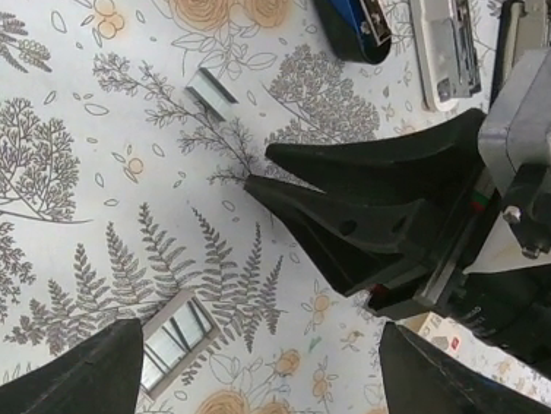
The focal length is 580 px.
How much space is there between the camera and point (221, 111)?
1.008 ft

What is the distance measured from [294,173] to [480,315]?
0.124 metres

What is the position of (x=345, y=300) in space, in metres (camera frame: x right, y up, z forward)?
(0.047, -0.063, 0.384)

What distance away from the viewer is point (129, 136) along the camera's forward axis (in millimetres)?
277

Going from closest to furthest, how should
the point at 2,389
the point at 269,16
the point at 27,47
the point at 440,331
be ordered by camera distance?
the point at 2,389 → the point at 27,47 → the point at 269,16 → the point at 440,331

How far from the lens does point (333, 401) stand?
0.392 m

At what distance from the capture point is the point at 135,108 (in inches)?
10.93

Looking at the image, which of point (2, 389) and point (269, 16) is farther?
point (269, 16)

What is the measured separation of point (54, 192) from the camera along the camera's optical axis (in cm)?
25.8

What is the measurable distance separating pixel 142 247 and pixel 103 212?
2.8cm

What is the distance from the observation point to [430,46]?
388mm

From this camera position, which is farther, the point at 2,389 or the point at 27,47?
the point at 27,47

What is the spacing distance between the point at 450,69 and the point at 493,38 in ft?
0.275

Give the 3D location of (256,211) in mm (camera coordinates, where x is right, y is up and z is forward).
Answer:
(-11, -3, 329)

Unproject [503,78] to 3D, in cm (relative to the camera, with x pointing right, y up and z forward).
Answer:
(17.4, 9.7, 44.9)

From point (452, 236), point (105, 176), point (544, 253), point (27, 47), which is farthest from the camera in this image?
point (105, 176)

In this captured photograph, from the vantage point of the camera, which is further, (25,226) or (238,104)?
(238,104)

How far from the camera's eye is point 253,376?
1.125ft

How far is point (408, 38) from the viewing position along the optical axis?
38.9 centimetres

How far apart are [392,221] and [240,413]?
17.9 centimetres

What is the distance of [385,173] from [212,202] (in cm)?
9.6

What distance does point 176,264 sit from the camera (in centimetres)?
30.1

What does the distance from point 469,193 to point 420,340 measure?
0.357 ft
